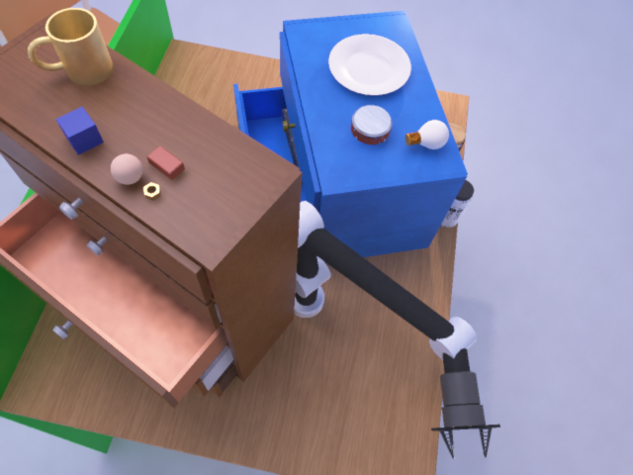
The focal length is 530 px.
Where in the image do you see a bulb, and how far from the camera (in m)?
(429,136), 1.081 m

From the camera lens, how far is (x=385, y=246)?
1.33 m

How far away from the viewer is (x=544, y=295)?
7.390 ft

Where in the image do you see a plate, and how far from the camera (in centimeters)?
(370,64), 122.4 centimeters

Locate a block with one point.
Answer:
(165,162)

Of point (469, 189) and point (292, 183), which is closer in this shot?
point (292, 183)

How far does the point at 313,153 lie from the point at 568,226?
5.745ft

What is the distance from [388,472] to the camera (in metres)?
1.13

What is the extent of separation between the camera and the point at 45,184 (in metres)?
0.86

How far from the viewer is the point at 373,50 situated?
1245mm

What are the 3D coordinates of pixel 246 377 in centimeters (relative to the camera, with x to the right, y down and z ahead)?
(-15.8, 31.6, 120.0)

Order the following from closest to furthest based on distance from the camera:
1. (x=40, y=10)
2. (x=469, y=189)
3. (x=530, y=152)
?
(x=469, y=189) < (x=40, y=10) < (x=530, y=152)

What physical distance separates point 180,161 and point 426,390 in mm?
805

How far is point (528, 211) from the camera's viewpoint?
244.5cm

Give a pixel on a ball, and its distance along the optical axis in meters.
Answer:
(127, 169), 0.678 meters

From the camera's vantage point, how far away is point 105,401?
1165mm

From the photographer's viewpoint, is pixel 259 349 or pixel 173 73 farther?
pixel 173 73

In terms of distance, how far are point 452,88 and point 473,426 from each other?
2.11 m

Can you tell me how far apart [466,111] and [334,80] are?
586 millimetres

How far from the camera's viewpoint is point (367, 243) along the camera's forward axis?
1.30 metres

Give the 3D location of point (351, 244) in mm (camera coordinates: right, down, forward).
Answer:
(85, 18, 1285)
